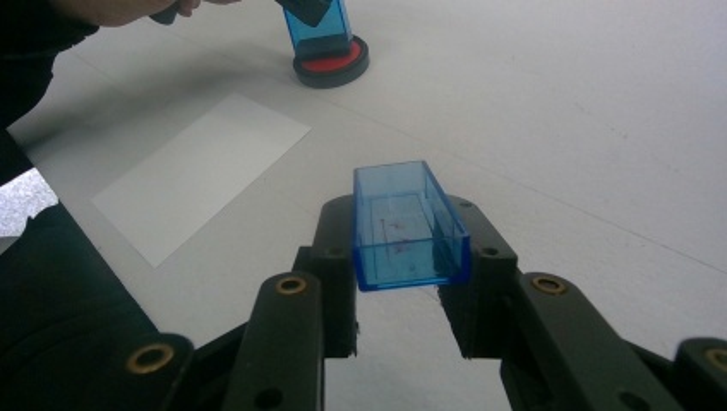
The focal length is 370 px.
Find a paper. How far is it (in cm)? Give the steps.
Pixel: (175, 190)
Edge pixels: (123, 234), (266, 108)
Size in pixels = √((266 - 123)² + (234 - 108)²) = 191 px
True size ≈ 14.7 cm
Distance from the camera = focal length × true size / size in pixels = 370 × 14.7 / 191 = 28.5 cm
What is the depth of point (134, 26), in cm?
47.1
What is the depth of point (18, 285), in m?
0.247
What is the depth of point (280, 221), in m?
0.243
